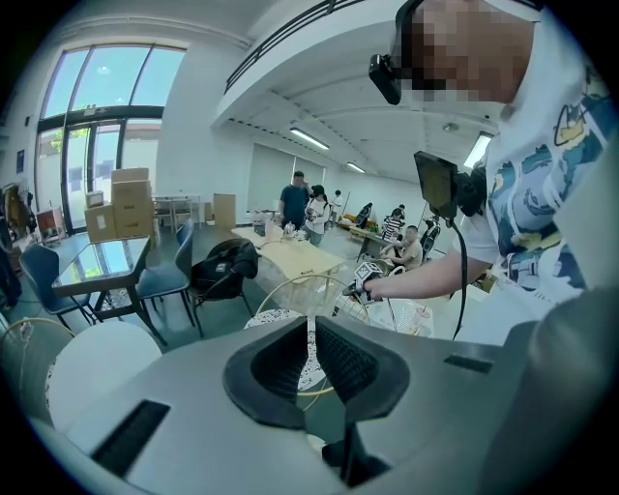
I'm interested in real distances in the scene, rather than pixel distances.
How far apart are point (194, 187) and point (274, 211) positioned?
240.8 centimetres

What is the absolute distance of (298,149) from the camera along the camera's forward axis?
4475 millimetres

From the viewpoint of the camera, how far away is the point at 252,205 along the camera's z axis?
4.295 meters

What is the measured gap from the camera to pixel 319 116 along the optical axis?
2.308 m

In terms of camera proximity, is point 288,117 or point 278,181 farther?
point 278,181

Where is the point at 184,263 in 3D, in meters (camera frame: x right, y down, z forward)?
(-0.774, 0.106, 0.727)

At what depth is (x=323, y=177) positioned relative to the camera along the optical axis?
18.333ft

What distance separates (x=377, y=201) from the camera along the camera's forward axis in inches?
190.01

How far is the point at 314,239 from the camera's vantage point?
8.458 feet

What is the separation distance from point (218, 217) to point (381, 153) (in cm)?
477.4

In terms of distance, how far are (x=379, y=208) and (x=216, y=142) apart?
536.4 cm

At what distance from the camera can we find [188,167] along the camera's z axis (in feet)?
8.508

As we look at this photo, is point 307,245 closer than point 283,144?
Yes

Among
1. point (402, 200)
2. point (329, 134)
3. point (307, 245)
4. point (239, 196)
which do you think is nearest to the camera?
point (307, 245)

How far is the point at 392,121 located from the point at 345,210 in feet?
11.855

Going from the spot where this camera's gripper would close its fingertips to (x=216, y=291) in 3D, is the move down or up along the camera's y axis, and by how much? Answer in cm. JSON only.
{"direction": "down", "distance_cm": 22.1}

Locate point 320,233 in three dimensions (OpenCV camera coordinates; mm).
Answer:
(177, -225, 2537)

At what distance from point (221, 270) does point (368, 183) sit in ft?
17.511

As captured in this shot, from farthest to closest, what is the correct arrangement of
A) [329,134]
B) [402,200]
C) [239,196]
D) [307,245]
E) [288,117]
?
1. [402,200]
2. [239,196]
3. [329,134]
4. [288,117]
5. [307,245]

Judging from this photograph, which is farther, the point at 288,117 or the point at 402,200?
the point at 402,200

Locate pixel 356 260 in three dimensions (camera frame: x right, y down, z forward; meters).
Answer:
(1.146, 0.359, 3.540)

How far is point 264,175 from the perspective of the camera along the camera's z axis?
13.637 ft

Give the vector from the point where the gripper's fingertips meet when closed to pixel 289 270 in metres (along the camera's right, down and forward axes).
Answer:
(-0.188, 0.154, 1.131)

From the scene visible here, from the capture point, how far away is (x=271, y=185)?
14.594 feet

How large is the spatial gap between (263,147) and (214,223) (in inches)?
103.60

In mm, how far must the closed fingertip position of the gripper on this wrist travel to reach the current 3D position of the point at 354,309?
884

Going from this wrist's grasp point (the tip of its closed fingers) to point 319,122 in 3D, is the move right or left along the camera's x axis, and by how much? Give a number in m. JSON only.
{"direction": "right", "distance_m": 0.179}
